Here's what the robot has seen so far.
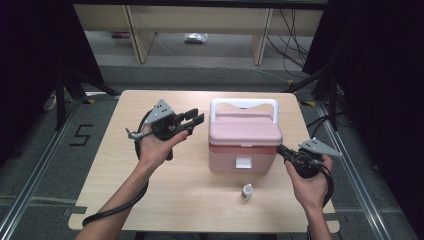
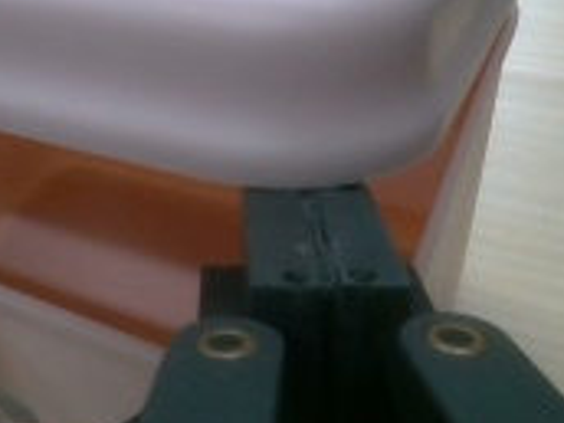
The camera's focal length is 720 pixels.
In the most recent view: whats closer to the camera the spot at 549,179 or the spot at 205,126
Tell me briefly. Should be the spot at 205,126.
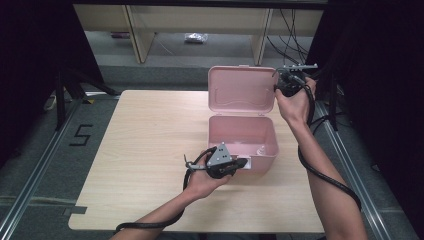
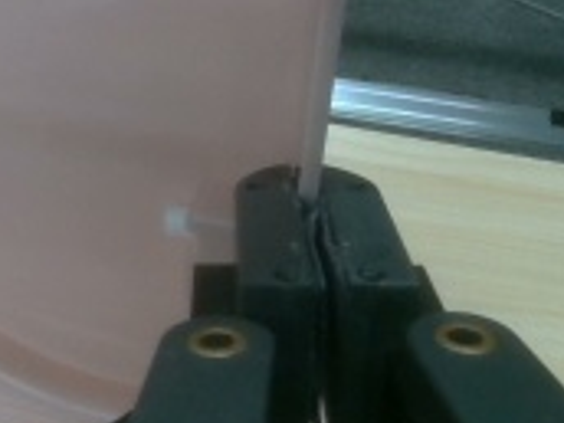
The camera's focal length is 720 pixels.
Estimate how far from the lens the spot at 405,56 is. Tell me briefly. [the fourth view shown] About 133.0 centimeters.
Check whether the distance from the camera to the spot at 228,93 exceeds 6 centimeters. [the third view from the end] Yes.
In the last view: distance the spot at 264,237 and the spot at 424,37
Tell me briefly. That's roughly 134.8 centimeters.
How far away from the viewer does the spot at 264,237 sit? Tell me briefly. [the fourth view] About 8.8 centimeters.
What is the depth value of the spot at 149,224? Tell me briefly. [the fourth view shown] It's 17.1 centimeters away.
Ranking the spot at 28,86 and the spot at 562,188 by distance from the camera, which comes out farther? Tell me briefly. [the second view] The spot at 562,188 lies farther out.
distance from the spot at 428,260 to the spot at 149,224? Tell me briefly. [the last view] Somewhere around 21.9 centimeters.
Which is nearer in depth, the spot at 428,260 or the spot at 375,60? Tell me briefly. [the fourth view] The closer one is the spot at 428,260.
